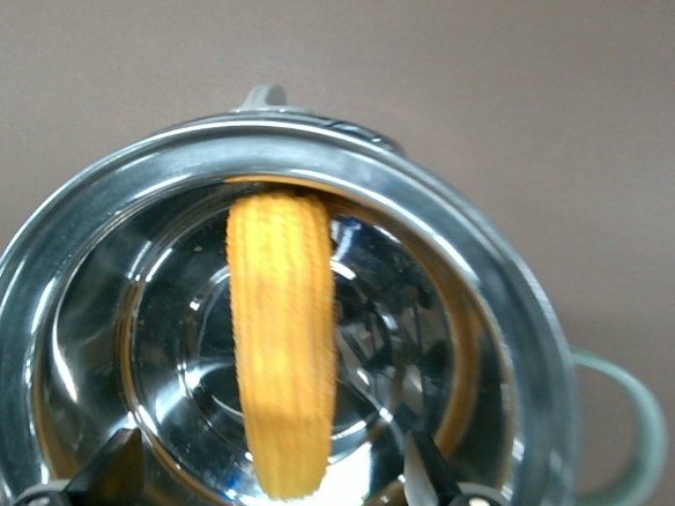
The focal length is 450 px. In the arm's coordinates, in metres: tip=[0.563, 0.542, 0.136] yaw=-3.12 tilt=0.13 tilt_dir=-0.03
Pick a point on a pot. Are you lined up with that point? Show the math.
Pot: at (101, 337)
Where the gripper would land: (283, 428)
Error right in the image ≈ -0.098 m
Error up in the image ≈ 0.025 m
Image right, in the arm's axes = (cos(yaw), sin(yaw)) = (cos(-3.12), sin(-3.12)) = (-1.000, -0.022)
Image up, in the arm's axes = (-sin(yaw), cos(yaw)) = (0.022, -1.000)
Move = error right × image right + error up × image up = -0.098 × (-1.000, -0.022) + 0.025 × (0.022, -1.000) = (0.099, -0.023) m
Goal = tip + move = (0.563, 0.542) + (0.099, -0.023) = (0.662, 0.519) m
Distance to move = √(0.099² + (-0.023)²) = 0.102 m
Lined up (within 0.02 m)? 0.102 ≥ 0.02, so no
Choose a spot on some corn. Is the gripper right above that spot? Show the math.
Corn: at (277, 237)
Where the gripper would land: (283, 428)
Error right in the image ≈ 0.000 m
Error up in the image ≈ 0.074 m
Image right, in the arm's axes = (cos(yaw), sin(yaw)) = (cos(-3.12), sin(-3.12)) = (-1.000, -0.022)
Image up, in the arm's axes = (-sin(yaw), cos(yaw)) = (0.022, -1.000)
Move = error right × image right + error up × image up = 0.000 × (-1.000, -0.022) + 0.074 × (0.022, -1.000) = (0.002, -0.074) m
Goal = tip + move = (0.563, 0.542) + (0.002, -0.074) = (0.565, 0.468) m
Distance to move = √(0.002² + (-0.074)²) = 0.074 m
Lined up (within 0.02 m)? 0.074 ≥ 0.02, so no
